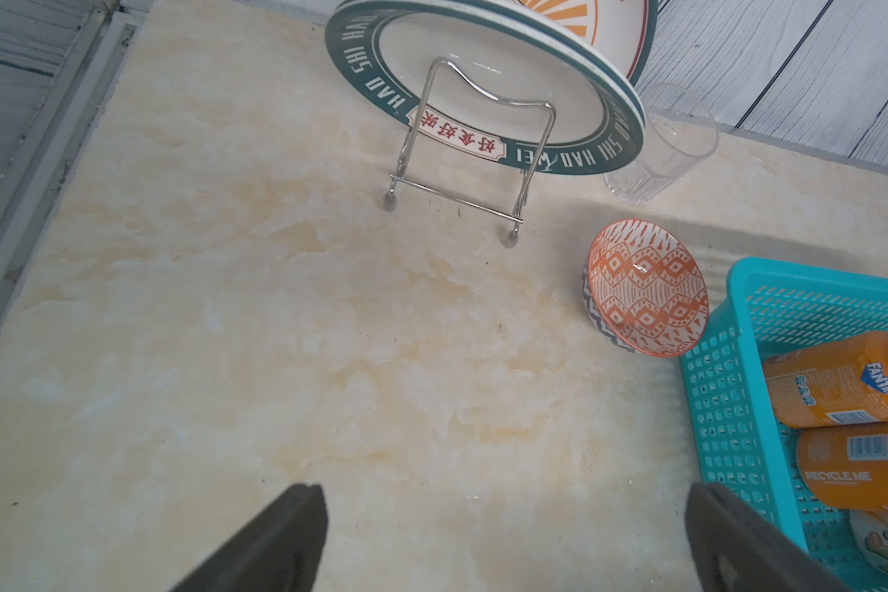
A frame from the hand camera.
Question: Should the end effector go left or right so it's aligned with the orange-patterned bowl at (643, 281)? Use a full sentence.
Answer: Horizontally, the orange-patterned bowl at (643, 281) is offset from the gripper to the right.

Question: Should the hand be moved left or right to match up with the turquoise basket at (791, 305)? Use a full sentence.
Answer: To line up with the turquoise basket at (791, 305), the gripper must shift right.

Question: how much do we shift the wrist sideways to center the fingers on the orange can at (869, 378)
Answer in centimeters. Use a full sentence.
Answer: Lining my fingers up with the orange can at (869, 378) takes a sideways move of 28 cm right.

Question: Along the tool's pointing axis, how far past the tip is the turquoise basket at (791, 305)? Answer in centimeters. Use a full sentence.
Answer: The gripper's remaining advance to be level with the turquoise basket at (791, 305) is 23 cm.

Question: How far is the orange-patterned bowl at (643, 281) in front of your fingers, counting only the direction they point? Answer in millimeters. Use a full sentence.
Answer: The approach depth from the fingertips to the orange-patterned bowl at (643, 281) is about 266 mm.

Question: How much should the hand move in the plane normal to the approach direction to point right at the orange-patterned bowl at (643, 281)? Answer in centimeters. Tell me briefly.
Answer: Shift 14 cm right and 9 cm down.

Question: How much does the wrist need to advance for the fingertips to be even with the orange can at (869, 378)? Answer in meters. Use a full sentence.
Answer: The fingertips would draw level with the orange can at (869, 378) after a forward move of 0.17 m.

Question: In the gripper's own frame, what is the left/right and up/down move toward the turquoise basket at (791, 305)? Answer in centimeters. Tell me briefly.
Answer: It's 26 cm right and 9 cm down.

